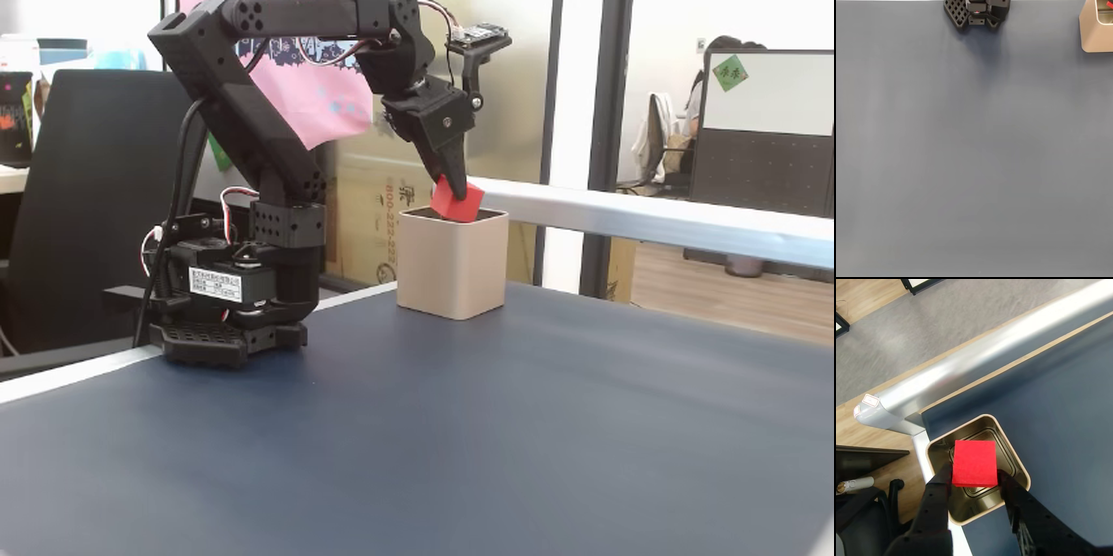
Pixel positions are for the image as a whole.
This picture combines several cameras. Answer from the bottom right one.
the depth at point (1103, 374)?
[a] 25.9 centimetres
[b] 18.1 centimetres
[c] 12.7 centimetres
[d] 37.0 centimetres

[b]

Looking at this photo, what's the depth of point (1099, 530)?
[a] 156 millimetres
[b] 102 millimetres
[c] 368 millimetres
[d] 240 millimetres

[a]

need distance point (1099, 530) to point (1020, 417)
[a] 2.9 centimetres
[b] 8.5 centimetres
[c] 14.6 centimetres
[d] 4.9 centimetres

[c]

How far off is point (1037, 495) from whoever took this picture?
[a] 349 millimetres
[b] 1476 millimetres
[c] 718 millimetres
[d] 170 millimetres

[d]

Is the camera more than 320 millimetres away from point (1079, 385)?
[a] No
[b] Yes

[a]

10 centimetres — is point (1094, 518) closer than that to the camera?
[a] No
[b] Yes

[a]

